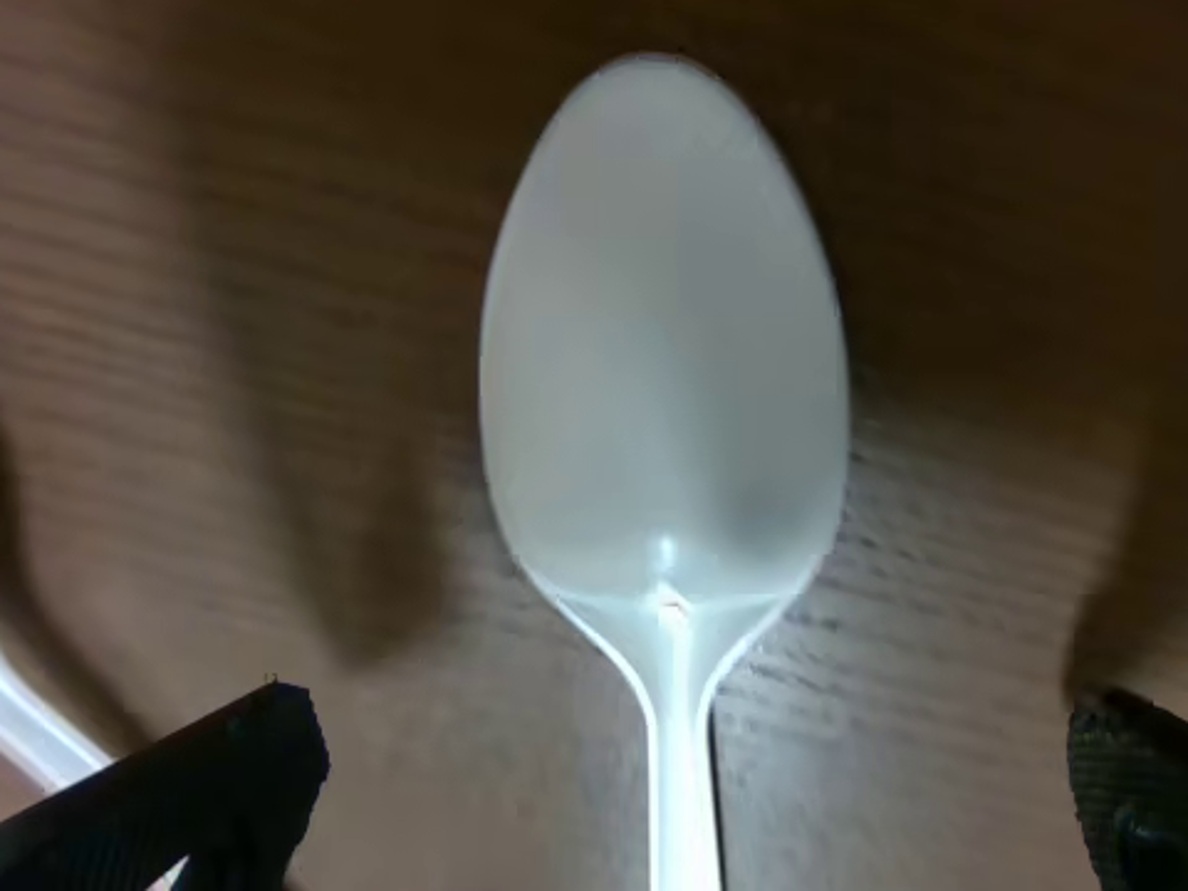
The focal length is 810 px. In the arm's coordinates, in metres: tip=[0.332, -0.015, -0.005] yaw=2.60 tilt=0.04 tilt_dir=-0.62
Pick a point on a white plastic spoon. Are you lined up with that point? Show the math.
White plastic spoon: pixel (664, 347)
Where the gripper would land: (679, 702)
Offset right in the picture ~ -0.001 m
Offset up in the picture ~ 0.047 m
Picture right, in the arm's axes = (cos(yaw), sin(yaw)) = (cos(2.60), sin(2.60)) = (-0.857, 0.516)
Picture up, in the arm's axes = (-sin(yaw), cos(yaw)) = (-0.516, -0.857)
Move = offset right * picture right + offset up * picture up = -0.001 * (-0.857, 0.516) + 0.047 * (-0.516, -0.857) = (-0.023, -0.041) m
New position = tip + move = (0.332, -0.015) + (-0.023, -0.041) = (0.309, -0.056) m
Distance to move = sqrt((-0.023)**2 + (-0.041)**2) = 0.047 m
Lined up (within 0.02 m)? 0.047 >= 0.02, so no
